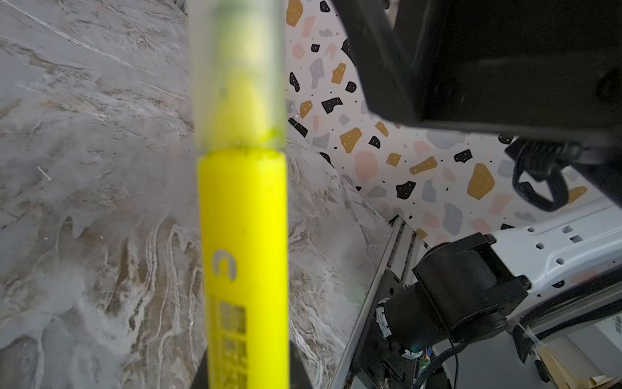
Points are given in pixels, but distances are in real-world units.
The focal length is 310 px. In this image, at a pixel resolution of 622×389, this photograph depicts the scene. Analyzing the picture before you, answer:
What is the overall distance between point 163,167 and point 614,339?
2.544 feet

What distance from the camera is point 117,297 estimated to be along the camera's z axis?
0.727 ft

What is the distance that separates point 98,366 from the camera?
0.189 m

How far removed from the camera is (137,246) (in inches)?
10.15

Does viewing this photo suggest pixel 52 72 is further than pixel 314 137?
No

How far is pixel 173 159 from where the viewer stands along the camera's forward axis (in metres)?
0.358

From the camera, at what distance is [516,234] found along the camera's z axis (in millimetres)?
365

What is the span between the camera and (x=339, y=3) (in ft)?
0.284

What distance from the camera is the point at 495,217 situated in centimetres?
66.2

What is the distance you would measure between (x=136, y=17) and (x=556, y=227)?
26.96 inches

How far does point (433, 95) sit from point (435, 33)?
20 millimetres

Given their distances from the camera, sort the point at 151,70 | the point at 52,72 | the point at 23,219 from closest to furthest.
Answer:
the point at 23,219
the point at 52,72
the point at 151,70

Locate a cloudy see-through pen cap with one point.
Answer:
(235, 40)

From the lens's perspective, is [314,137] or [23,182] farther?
[314,137]

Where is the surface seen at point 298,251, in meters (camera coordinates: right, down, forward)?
(-0.020, 0.069, 0.409)

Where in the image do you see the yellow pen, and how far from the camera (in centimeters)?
(244, 278), 4.9 centimeters

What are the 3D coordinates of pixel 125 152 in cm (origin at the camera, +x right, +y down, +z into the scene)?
(-20.8, -4.4, 31.3)

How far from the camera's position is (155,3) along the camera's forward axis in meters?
0.619

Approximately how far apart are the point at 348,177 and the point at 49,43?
1.927 feet
